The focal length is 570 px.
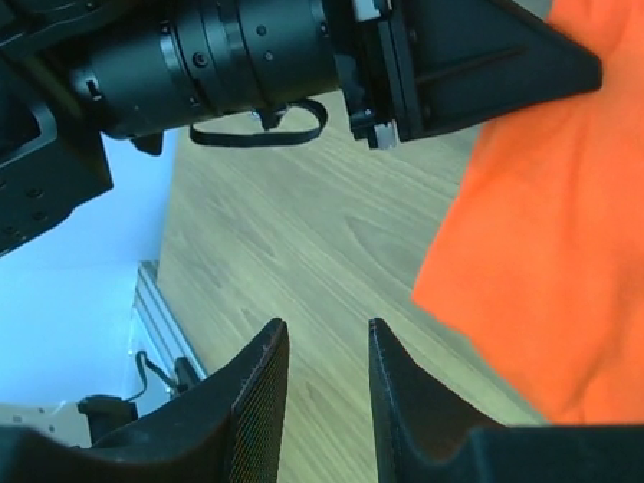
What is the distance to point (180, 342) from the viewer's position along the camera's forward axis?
667mm

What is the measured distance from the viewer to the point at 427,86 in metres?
0.221

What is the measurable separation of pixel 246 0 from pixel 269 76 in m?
0.027

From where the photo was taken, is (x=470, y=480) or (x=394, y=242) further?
(x=394, y=242)

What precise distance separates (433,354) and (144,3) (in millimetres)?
226

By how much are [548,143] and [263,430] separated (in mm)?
187

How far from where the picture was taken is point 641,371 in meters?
0.203

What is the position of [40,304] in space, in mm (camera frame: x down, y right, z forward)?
(83, -370, 756)

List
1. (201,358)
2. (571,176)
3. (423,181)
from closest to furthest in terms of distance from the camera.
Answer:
(571,176), (423,181), (201,358)

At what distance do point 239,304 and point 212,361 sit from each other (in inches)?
3.70

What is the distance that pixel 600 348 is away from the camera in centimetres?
21.6

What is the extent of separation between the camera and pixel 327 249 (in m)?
0.410

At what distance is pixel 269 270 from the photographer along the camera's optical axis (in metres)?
0.484

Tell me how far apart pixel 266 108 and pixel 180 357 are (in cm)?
48.6

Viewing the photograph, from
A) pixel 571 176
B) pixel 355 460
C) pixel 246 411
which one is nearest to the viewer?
pixel 246 411

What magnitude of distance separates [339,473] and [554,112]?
11.24 inches

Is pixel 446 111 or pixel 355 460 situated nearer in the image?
pixel 446 111

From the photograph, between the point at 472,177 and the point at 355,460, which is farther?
the point at 355,460

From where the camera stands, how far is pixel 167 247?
0.709m

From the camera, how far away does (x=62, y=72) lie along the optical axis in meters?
0.214

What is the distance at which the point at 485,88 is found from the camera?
0.731 feet

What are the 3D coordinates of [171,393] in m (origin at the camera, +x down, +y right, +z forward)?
(0.178, -0.175, 0.664)

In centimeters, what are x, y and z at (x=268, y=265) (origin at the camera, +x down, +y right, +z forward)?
(2.0, -4.6, 48.6)
